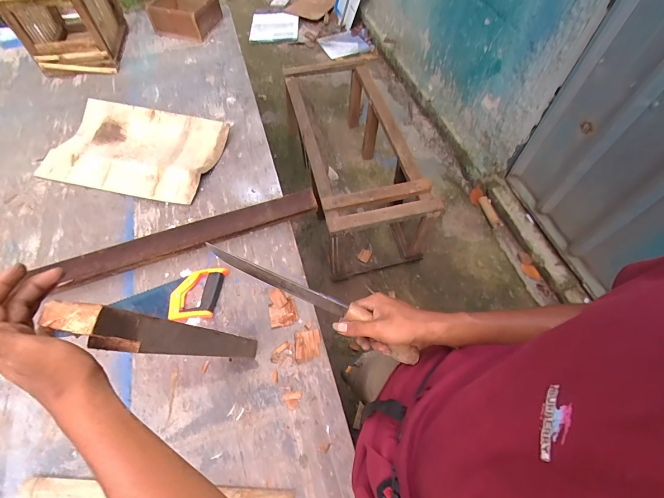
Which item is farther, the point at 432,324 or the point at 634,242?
the point at 634,242

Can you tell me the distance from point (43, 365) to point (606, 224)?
177.9cm

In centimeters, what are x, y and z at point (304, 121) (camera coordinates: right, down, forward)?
(-12.9, -59.7, 154.8)

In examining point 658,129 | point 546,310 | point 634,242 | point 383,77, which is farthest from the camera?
point 383,77

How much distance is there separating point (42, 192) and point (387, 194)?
1.11 metres

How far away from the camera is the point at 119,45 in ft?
4.38

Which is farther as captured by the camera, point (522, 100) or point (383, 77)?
point (383, 77)

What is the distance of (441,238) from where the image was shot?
1.71m

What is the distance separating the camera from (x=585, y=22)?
1.22 m

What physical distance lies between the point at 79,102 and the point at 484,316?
1.43m

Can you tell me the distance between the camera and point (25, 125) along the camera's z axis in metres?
1.09

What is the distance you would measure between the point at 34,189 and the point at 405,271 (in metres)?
1.40

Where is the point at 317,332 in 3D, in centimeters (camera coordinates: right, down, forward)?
(-3.1, 18.5, 73.2)

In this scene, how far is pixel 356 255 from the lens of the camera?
1.74 meters

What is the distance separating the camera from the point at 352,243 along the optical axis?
5.591 ft

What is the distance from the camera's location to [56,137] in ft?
3.47

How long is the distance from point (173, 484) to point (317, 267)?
1.40 metres

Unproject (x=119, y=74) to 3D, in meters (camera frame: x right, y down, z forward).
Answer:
(-0.795, -0.655, 1.242)

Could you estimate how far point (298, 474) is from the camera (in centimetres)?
60.7

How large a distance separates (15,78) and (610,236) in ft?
7.86

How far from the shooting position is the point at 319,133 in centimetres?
206.6

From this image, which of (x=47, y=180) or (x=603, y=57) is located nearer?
(x=47, y=180)

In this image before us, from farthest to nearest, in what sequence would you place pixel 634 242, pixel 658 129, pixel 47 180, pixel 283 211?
1. pixel 634 242
2. pixel 658 129
3. pixel 47 180
4. pixel 283 211
